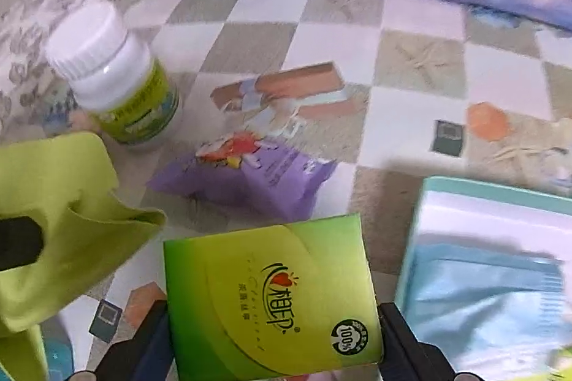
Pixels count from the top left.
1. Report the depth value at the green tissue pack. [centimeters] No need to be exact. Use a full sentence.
The z-distance from the camera to the green tissue pack is 11 cm.
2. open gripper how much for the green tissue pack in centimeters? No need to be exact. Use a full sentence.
For the green tissue pack, the width is 6 cm.
